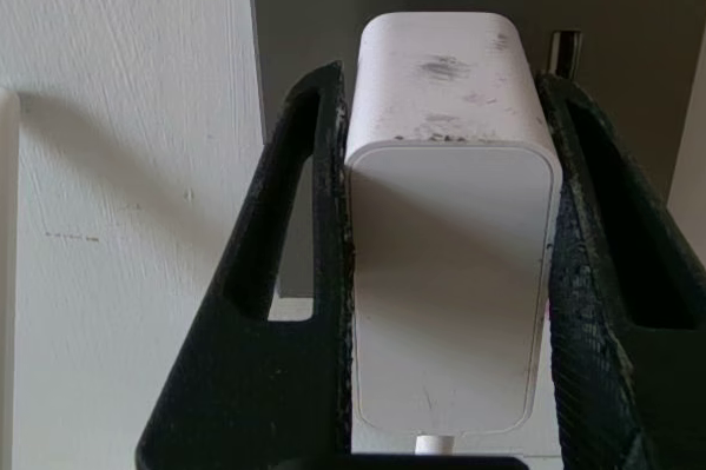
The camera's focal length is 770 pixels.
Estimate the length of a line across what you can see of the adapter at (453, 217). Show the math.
Physical size: about 7.0 cm
Edge pixels: (453, 12), (453, 436)
Apparent size = 436 - 12 = 424 px
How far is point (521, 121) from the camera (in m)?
0.104
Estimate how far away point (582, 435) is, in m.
0.088
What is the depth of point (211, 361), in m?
0.078
